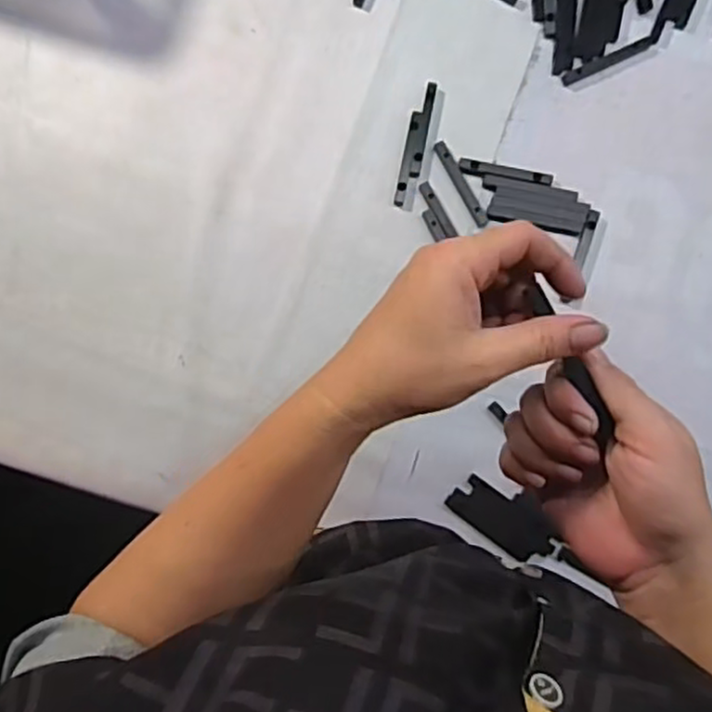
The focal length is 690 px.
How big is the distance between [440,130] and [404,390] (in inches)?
13.05

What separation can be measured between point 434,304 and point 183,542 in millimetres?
165

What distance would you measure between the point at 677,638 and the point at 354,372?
0.191 m

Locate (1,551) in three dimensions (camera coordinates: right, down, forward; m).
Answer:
(-0.431, 0.237, 0.831)

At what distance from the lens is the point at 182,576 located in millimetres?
326

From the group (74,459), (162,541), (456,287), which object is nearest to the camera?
(456,287)

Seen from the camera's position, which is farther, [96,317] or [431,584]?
[96,317]

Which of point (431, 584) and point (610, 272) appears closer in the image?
point (431, 584)

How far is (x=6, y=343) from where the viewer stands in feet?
1.815

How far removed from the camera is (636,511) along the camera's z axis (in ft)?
1.014

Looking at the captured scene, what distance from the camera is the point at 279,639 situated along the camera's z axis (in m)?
0.260

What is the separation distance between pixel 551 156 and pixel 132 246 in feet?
1.143

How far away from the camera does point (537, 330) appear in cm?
30.4

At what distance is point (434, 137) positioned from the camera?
0.564 m

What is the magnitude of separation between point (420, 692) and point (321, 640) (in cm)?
4.2

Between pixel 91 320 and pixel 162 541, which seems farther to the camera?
pixel 91 320

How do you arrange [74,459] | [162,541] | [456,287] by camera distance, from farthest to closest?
[74,459], [162,541], [456,287]

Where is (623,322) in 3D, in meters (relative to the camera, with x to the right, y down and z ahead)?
(0.211, -0.026, 0.547)

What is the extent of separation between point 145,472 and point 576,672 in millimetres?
368

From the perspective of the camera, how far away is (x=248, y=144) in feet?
1.864

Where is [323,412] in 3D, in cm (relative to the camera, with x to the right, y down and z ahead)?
(-1.5, 2.5, 31.0)

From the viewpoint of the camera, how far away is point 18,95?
57.5cm

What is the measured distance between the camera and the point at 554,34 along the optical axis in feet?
1.871
